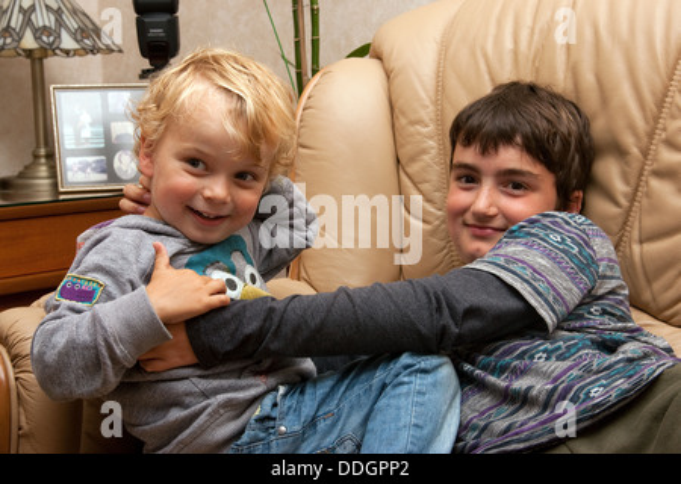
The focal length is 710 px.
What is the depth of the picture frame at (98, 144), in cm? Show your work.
Edge pixels: (98, 85), (98, 192)
Physical size ≈ 28.2 cm
Apparent size = 192 - 85 = 107 px
Distance from the camera = focal length · physical size / apparent size = 710 · 28.2 / 107 = 187.1 cm
